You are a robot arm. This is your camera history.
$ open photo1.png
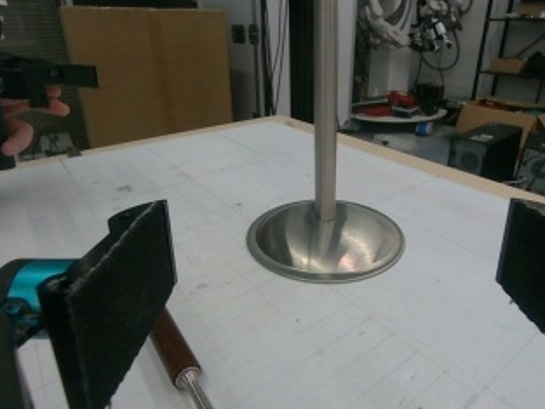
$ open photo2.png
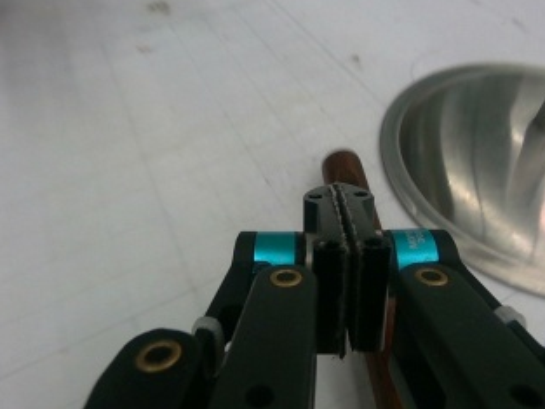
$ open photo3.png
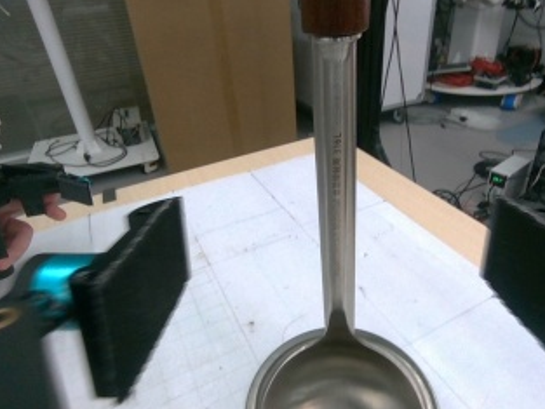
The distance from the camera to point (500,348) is 31 centimeters.
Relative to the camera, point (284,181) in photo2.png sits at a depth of 17 centimeters.
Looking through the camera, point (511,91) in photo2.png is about 19 centimeters away.
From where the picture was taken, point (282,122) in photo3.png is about 214 centimeters away.
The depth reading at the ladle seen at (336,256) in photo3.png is 20 centimeters.
